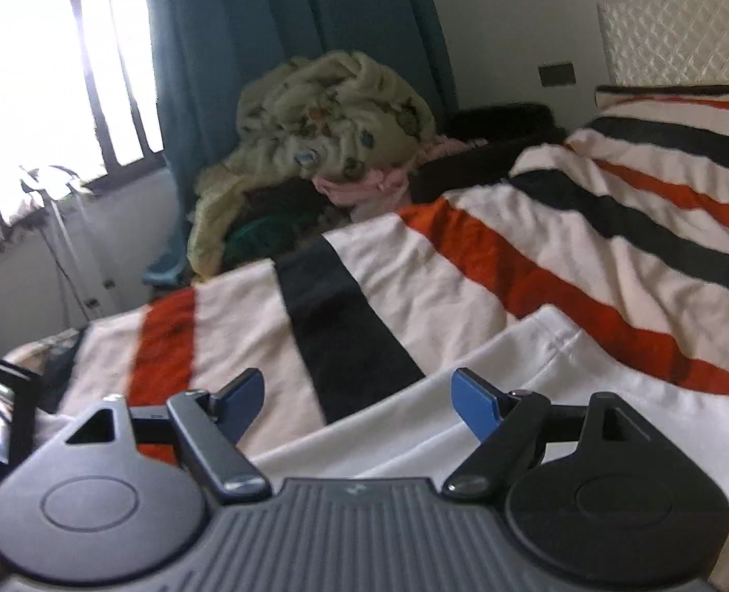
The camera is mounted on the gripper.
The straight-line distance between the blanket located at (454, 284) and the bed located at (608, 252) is 19 centimeters.
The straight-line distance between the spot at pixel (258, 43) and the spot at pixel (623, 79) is 140 centimeters.
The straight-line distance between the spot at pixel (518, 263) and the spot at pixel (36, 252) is 179 centimeters.
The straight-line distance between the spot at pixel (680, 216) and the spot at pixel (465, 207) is 34 centimeters.
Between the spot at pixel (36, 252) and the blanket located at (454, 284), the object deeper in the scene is the spot at pixel (36, 252).
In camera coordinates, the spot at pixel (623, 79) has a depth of 82 centimeters.
